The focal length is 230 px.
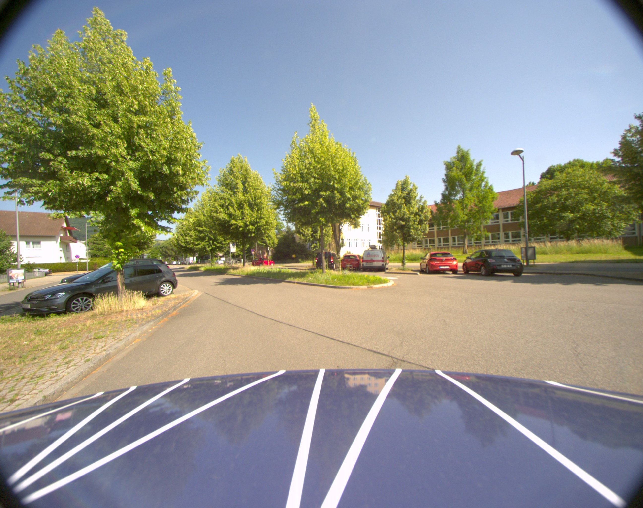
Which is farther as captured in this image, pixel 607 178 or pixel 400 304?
pixel 607 178

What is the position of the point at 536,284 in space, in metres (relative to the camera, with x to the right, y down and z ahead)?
(8.72, 1.14, 9.21)

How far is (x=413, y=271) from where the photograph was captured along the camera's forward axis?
53.9 feet

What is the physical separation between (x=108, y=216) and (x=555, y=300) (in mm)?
12152

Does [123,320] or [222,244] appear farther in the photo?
[222,244]

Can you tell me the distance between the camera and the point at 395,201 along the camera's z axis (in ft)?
52.0

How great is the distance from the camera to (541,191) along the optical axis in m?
25.9

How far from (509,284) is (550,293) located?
2.42 metres

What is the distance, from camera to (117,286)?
797cm

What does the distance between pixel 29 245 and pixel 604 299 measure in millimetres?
66849

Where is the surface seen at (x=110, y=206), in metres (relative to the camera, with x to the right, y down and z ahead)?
(-5.15, -1.20, 5.47)

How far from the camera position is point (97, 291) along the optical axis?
7492 millimetres

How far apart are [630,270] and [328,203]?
16058mm

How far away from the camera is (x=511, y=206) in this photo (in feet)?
127

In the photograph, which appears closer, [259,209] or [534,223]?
[259,209]

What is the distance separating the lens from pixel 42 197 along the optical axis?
516 centimetres

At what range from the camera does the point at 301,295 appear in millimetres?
8727

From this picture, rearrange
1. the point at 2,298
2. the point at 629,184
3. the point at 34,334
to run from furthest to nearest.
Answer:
the point at 2,298
the point at 629,184
the point at 34,334

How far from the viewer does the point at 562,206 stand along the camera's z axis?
23.4 m

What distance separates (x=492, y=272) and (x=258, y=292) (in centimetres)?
1156

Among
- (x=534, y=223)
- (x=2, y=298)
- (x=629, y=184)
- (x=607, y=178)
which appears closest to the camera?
(x=629, y=184)

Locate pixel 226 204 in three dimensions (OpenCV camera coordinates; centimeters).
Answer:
(-776, -417, 1813)

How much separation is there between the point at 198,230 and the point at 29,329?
80.2 feet
